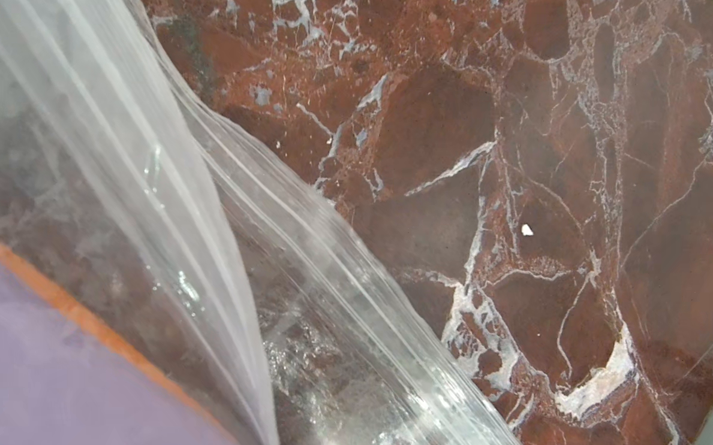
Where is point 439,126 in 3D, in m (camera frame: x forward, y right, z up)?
(0.207, 0.037, 0.042)

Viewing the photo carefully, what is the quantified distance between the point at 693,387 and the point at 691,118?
154mm

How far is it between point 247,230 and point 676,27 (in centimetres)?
28.5

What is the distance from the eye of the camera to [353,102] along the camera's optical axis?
0.185 meters

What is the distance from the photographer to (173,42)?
0.149m

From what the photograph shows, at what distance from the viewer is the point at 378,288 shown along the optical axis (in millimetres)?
187

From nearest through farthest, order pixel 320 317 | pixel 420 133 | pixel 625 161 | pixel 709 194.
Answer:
1. pixel 320 317
2. pixel 420 133
3. pixel 625 161
4. pixel 709 194

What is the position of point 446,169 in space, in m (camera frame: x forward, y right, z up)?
(0.208, 0.040, 0.023)

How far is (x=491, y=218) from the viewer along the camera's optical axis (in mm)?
220

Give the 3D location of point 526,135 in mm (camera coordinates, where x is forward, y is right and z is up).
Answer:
(232, 83, 41)

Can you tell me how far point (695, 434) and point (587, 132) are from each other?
191 mm

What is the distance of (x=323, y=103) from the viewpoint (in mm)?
179

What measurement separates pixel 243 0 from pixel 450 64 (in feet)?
0.335

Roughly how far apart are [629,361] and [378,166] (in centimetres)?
18.9

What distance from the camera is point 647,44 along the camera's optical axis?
277 millimetres

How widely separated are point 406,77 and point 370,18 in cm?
2.9

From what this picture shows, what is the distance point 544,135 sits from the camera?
0.238 m

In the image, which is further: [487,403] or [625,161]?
[625,161]

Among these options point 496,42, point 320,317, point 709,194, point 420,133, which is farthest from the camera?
point 709,194

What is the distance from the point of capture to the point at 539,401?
231mm

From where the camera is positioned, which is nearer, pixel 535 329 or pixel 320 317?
pixel 320 317

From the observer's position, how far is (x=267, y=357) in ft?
0.523

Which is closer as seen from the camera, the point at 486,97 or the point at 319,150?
the point at 319,150
